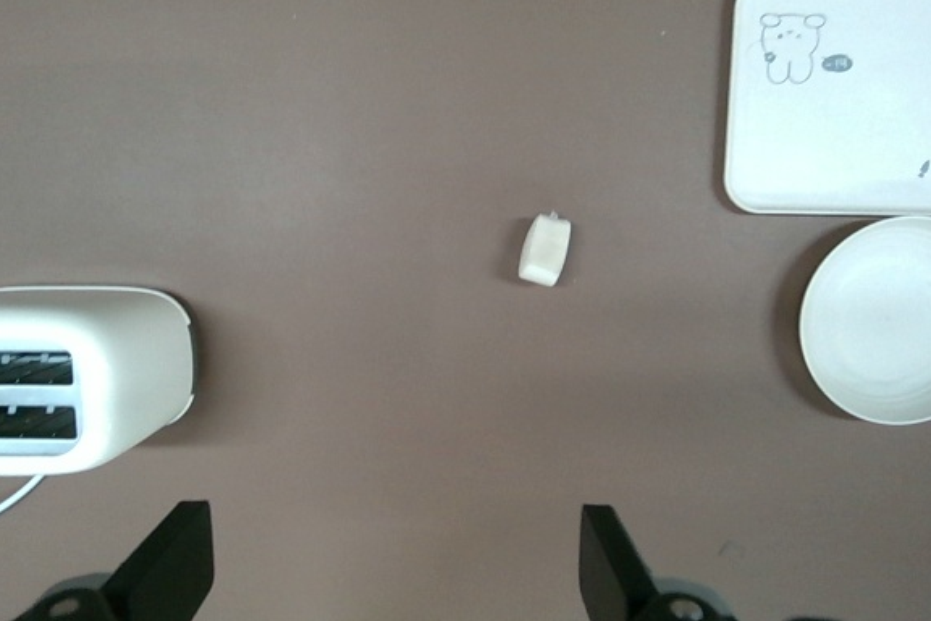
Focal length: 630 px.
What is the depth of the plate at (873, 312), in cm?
60.5
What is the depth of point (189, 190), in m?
0.60
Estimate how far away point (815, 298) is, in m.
0.60
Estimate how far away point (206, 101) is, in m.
0.59
